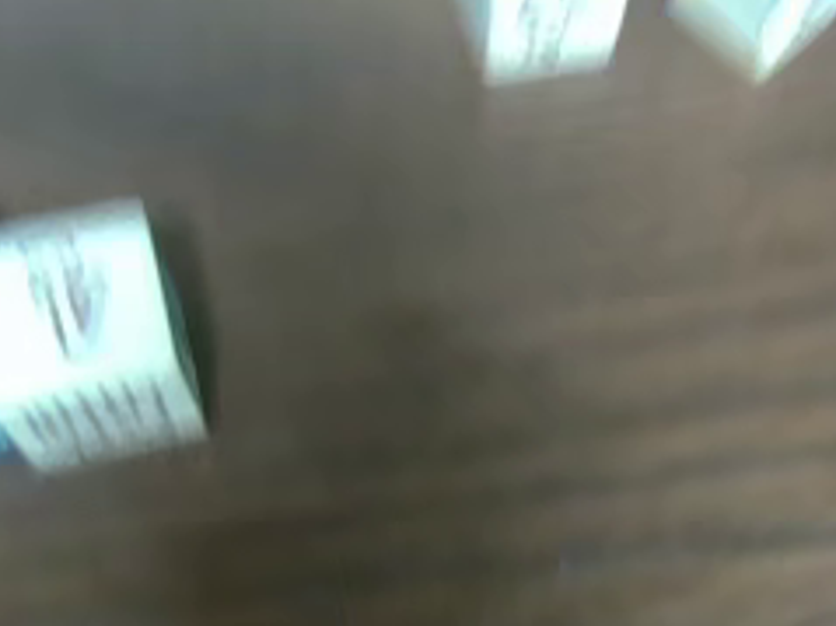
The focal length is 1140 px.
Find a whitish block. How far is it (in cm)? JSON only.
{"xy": [82, 361], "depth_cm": 17.7}
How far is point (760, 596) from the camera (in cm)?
21.1
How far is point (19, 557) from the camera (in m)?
0.196
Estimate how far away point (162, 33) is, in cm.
23.4
